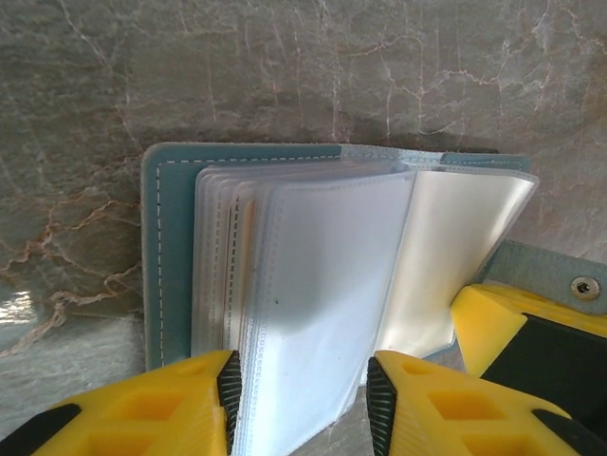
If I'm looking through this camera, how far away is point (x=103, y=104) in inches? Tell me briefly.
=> Roughly 3.2 inches from the viewpoint.
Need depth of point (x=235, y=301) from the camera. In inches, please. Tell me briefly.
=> 3.7 inches, roughly.
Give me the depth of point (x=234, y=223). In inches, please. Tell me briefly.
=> It's roughly 3.5 inches from the lens.
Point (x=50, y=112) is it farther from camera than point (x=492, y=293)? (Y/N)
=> N.
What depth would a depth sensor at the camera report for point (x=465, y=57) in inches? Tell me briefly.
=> Approximately 5.1 inches.
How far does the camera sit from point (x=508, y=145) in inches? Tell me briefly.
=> Estimated at 6.4 inches.
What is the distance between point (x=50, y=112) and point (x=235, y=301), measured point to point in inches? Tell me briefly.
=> Estimated: 2.3 inches.
